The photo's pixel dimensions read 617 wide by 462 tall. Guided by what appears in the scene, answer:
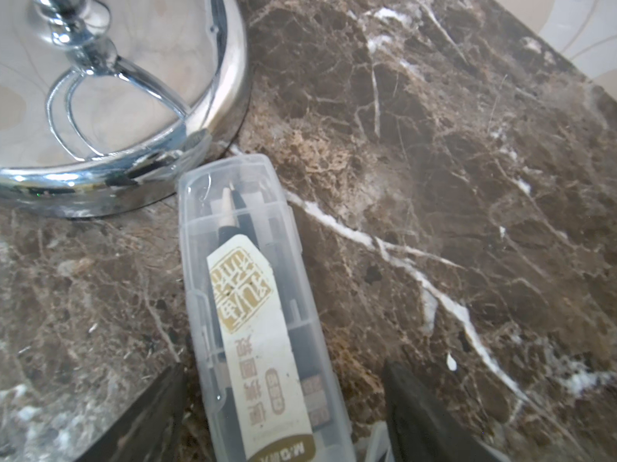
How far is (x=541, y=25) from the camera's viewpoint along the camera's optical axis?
223mm

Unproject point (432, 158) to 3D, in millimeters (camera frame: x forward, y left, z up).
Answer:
(151, -67, 38)

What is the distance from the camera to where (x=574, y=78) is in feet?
0.653

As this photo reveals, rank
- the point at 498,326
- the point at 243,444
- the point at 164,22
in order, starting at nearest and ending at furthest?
the point at 243,444, the point at 164,22, the point at 498,326

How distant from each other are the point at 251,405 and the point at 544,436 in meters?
0.133

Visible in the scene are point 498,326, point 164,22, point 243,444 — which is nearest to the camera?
point 243,444

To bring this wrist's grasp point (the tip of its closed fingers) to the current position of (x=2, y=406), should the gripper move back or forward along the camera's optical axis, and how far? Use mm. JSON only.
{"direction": "back", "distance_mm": 17}

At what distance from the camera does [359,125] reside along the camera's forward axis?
0.475ft

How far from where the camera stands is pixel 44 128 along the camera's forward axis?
0.087 meters

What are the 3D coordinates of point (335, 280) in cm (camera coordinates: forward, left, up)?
(12.0, -1.1, -2.1)

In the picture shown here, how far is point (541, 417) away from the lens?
128 millimetres

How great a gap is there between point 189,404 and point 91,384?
0.118ft

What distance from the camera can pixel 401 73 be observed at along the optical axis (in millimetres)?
162

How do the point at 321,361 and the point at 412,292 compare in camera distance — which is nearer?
the point at 321,361

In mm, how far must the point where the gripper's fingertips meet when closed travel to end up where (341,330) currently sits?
33

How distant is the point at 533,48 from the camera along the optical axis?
198 mm

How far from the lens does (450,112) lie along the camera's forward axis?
163 millimetres

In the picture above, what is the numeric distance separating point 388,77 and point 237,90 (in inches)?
3.67

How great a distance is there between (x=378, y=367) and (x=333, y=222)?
6.3cm

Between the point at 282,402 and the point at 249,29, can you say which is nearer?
the point at 282,402

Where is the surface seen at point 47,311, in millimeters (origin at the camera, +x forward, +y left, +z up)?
(88, 99, -29)

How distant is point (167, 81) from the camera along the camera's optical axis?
0.341ft

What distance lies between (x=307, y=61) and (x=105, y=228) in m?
0.132

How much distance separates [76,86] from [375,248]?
14.2 cm

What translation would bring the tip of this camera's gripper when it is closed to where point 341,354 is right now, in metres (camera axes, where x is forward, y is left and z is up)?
(0.017, -0.023, 0.001)

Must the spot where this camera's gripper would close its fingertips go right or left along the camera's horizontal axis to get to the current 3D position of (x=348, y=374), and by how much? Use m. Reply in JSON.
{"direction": "right", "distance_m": 0.026}
